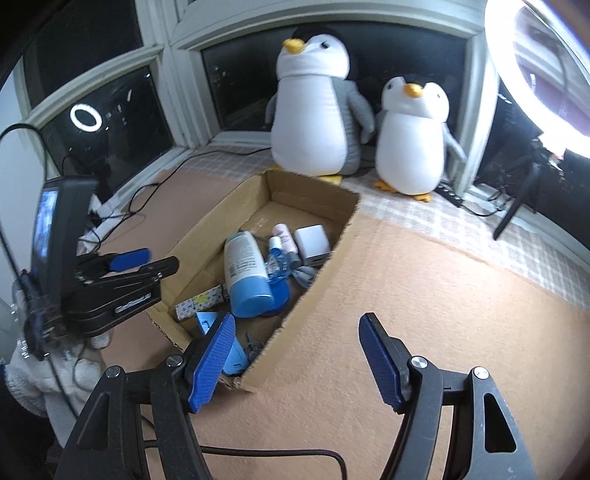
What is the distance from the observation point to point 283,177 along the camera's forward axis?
33.0 cm

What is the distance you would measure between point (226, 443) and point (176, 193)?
48.2cm

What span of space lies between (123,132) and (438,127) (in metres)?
0.725

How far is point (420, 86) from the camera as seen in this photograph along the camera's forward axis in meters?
0.221

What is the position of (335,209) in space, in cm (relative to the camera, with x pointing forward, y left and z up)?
(31.6, -5.5, 6.6)

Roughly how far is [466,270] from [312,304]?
0.742 ft

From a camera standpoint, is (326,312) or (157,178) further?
(157,178)

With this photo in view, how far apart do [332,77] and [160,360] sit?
0.470 meters

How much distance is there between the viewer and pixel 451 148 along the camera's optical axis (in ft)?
0.901

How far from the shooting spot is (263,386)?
205 millimetres

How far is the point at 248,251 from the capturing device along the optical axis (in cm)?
26.6

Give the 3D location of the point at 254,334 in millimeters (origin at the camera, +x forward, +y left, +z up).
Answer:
(234, 45, -84)

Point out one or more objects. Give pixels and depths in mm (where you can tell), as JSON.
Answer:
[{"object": "cardboard box", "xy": [330, 269]}, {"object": "patterned flat box", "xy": [199, 304], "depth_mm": 252}, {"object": "pink-capped tube", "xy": [283, 233], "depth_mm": 288}, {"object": "ring light", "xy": [542, 67]}, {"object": "blue cap", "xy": [252, 298], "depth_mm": 208}, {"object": "white cube charger", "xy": [312, 242], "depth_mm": 274}]

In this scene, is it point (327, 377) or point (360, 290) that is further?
point (360, 290)

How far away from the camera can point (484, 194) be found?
0.335 m

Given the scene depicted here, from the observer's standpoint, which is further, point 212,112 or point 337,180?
point 212,112

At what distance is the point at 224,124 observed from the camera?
0.597m

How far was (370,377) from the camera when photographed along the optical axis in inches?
7.80
